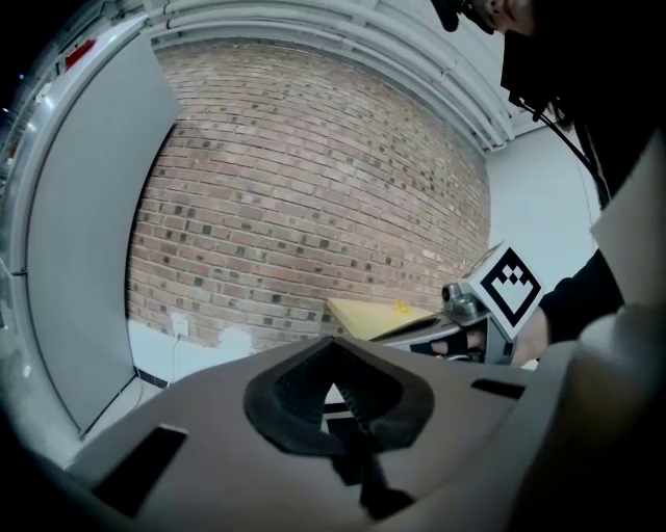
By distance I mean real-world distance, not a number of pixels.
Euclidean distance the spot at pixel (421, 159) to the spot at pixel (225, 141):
121.0 centimetres
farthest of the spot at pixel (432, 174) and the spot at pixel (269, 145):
the spot at pixel (432, 174)
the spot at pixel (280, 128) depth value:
63.3 centimetres
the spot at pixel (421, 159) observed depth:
89.8 centimetres
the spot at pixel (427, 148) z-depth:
91.3 centimetres
